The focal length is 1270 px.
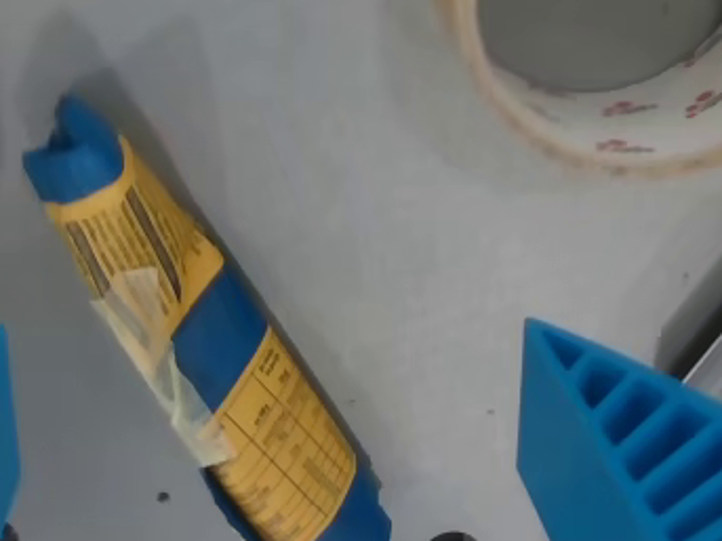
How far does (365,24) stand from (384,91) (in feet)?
0.06

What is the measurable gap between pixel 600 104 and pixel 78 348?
152 millimetres

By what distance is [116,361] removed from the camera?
13.76 inches

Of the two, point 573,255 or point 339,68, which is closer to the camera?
point 339,68

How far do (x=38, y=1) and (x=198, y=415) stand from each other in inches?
4.28

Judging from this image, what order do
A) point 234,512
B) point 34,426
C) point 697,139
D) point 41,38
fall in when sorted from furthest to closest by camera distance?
point 34,426 > point 234,512 > point 41,38 > point 697,139

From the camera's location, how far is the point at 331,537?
34.3 centimetres

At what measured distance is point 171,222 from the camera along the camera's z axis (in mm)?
312

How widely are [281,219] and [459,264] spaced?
5.0 centimetres

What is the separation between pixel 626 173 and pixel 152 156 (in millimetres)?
119

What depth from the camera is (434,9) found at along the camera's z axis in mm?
317

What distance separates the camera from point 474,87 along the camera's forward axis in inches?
12.88

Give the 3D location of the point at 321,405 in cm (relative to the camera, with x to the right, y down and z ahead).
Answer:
(-1.1, 3.7, 35.1)

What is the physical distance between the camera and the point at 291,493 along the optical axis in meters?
0.33

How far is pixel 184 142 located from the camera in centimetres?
32.6

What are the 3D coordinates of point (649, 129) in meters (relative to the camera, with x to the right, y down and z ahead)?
(0.066, -0.032, 0.301)

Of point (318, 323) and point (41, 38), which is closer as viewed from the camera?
point (41, 38)

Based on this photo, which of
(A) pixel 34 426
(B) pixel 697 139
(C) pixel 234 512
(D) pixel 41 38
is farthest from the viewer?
(A) pixel 34 426

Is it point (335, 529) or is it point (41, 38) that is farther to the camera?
point (335, 529)

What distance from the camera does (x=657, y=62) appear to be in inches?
12.96

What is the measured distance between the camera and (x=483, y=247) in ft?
1.13

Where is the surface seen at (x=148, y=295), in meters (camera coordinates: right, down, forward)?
(-0.052, 0.006, 0.310)

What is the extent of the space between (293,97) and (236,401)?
0.258 feet
